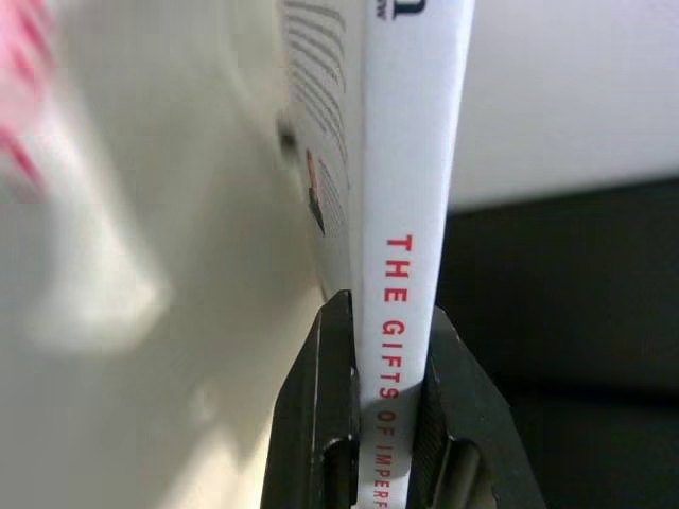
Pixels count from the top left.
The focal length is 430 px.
<question>For this image, determine the depth of the surface at x=83, y=251. Give it in millimeters. Digits only.</question>
<answer>153</answer>
<question>how about the surface at x=87, y=129, is it farther than 90 millimeters from the camera
Yes or no?</question>
<answer>yes</answer>
<question>Is the surface at x=394, y=134 farther from the camera than the surface at x=64, y=21? Yes or no?</question>
<answer>no</answer>
